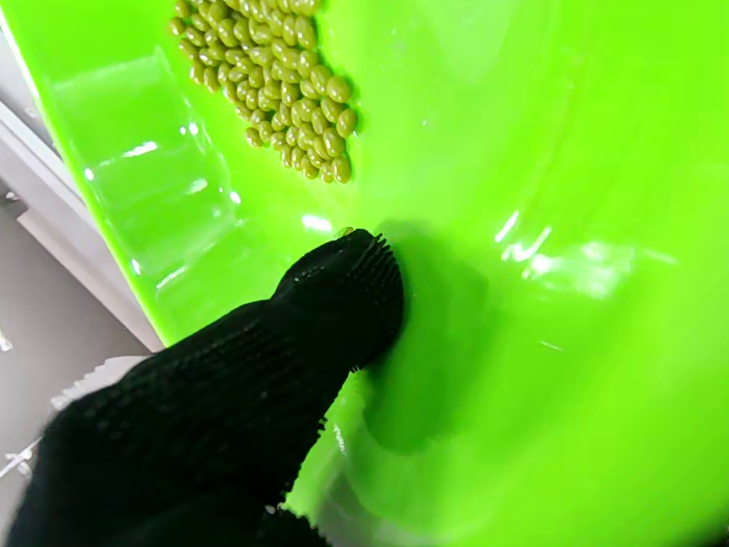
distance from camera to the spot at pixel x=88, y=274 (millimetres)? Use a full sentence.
In this image, the depth of the spot at pixel x=88, y=274 is roughly 403 mm.
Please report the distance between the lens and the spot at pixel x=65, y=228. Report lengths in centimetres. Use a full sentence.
The range from the camera to the spot at pixel x=65, y=228 is 41.4 cm.
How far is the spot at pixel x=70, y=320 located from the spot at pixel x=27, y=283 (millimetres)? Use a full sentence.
The distance of the spot at pixel x=70, y=320 from the spot at pixel x=27, y=283 is about 44 mm.
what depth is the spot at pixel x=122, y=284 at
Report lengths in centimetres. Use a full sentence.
Looking through the camera, the spot at pixel x=122, y=284 is about 40.7 cm away.
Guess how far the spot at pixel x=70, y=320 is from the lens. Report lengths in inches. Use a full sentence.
The distance between the lens and the spot at pixel x=70, y=320 is 15.1 in.
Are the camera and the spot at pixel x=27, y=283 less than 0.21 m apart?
Nope
